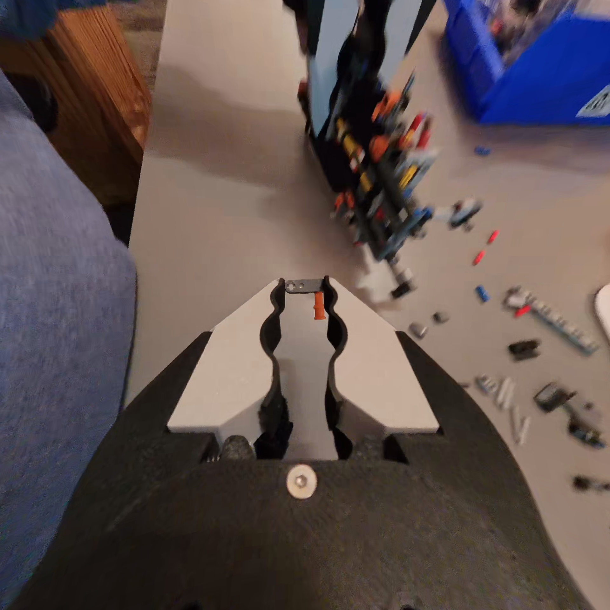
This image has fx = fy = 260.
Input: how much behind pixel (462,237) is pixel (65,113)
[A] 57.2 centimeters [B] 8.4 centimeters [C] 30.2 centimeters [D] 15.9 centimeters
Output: D
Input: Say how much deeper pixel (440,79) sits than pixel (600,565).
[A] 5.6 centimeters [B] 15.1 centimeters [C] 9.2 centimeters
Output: B
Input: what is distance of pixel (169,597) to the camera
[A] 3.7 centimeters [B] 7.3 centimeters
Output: A
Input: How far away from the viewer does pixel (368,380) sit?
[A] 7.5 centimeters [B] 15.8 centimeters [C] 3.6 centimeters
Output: A
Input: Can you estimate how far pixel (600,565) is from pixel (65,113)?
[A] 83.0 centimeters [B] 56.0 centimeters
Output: A
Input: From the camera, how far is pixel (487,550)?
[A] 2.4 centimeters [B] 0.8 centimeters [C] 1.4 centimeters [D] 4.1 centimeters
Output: D
